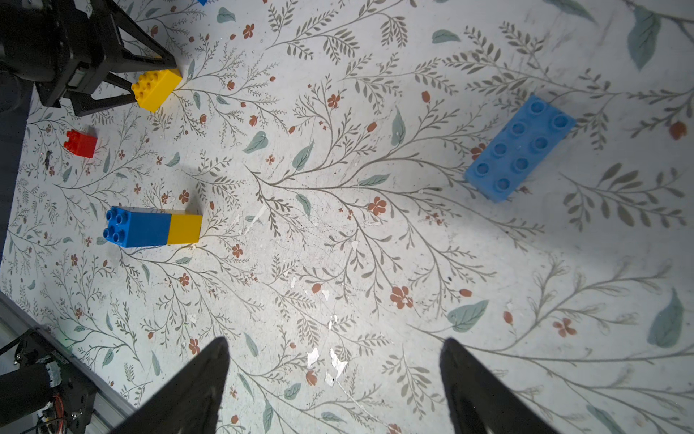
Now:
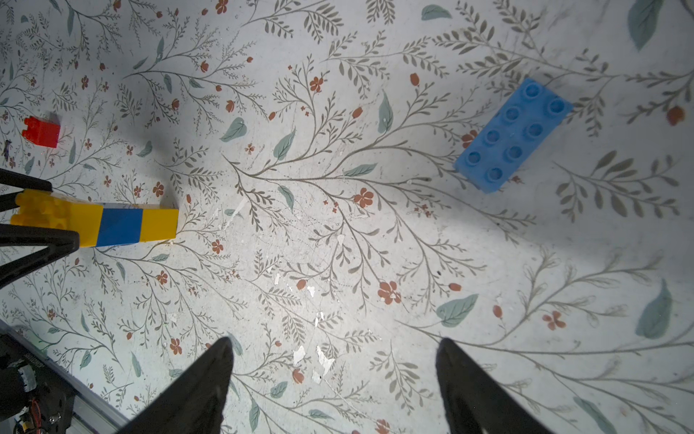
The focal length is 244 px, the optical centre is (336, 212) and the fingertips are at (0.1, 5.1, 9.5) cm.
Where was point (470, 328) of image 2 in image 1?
[481, 333]
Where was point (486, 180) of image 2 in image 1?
[495, 190]
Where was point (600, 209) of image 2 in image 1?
[607, 219]
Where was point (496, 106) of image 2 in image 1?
[503, 121]
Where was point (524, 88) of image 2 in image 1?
[529, 105]
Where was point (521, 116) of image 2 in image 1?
[527, 131]
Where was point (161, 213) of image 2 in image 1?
[187, 218]
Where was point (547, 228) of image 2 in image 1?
[555, 236]
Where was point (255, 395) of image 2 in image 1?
[269, 396]
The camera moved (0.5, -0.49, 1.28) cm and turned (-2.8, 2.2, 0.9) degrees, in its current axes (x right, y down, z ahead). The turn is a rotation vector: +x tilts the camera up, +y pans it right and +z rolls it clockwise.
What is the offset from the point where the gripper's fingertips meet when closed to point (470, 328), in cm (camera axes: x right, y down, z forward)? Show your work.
Same point in image 1: (481, 333)
Lens distortion: small
Without the rotation = (481, 333) rotated by (2.8, -2.2, -0.9) degrees = (467, 314)
Disparity in y = 314 − 328 = -14 px
Pixels from centre = 314 − 212 = 102 px
Depth = (focal length × move down − pixels from centre × move ahead) / disparity = (244 × (-0.49) − 102 × 1.28) / (-14) = (-119.56 − 130.56) / (-14) = -250.12 / (-14) = 17.9 cm
Right of the camera ≈ 9.9 cm
Down from the camera ≈ 8.0 cm
From the fingertips = (right, down, depth) − fingertips = (9.9, 8.0, 17.9) − (0.1, 5.1, 9.5) = (9.8, 2.9, 8.4) cm
If I closed now, would that point be between the fingertips? no
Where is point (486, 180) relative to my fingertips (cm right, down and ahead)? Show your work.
Same point in image 1: (495, 190)
Lens distortion: small
Without the rotation = (495, 190) rotated by (2.8, -2.2, -0.9) degrees = (482, 176)
Disparity in x = 482 − 486 = -4 px, too small to triangulate
Estimated depth ≈ 16.2 cm
Right of the camera = (x − centre x) × depth / focal length = (486 − 336) × 16.2 / 244 = 10.0 cm
Down from the camera = (y − centre y) × depth / focal length = (180 − 212) × 16.2 / 244 = -2.1 cm
From the fingertips = (right, down, depth) − fingertips = (10.0, -2.1, 16.2) − (0.1, 5.1, 9.5) = (9.9, -7.2, 6.7) cm
If I closed now, would that point be between the fingertips? no
